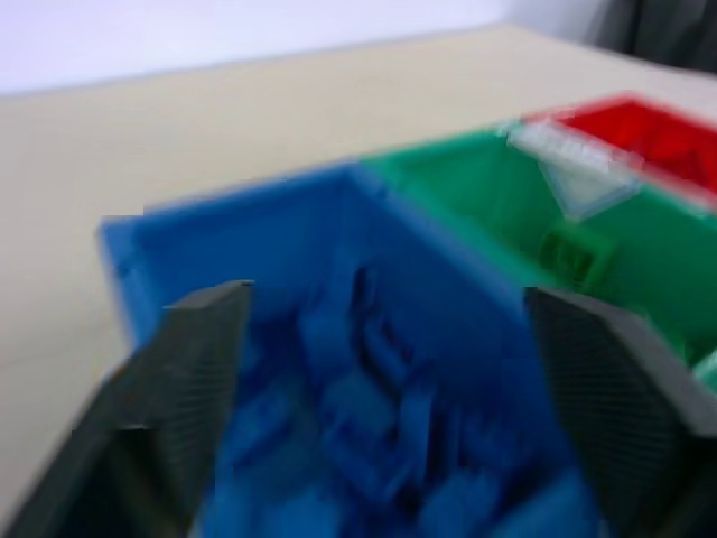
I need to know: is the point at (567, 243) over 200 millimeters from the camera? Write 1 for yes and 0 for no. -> 1
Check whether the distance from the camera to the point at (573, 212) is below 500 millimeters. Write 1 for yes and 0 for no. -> 1
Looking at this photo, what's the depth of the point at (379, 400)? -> 189 millimeters
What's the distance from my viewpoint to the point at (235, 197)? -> 185 millimeters
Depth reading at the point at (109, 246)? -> 162 millimeters
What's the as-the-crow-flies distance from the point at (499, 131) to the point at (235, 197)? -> 159 millimeters
